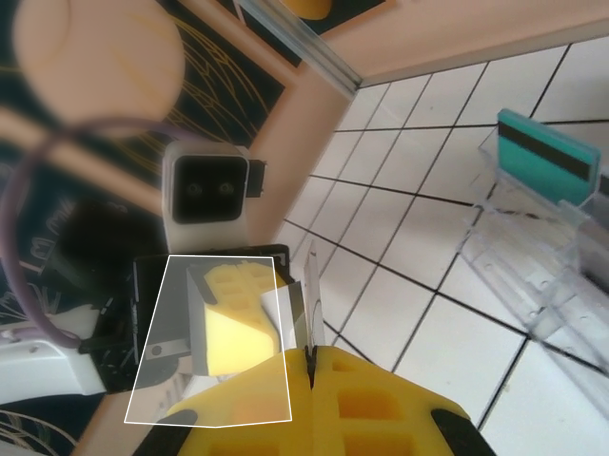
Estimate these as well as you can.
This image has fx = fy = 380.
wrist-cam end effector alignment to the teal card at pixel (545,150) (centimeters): right 15.3, then up 1.2
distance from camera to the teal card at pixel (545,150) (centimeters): 24.0
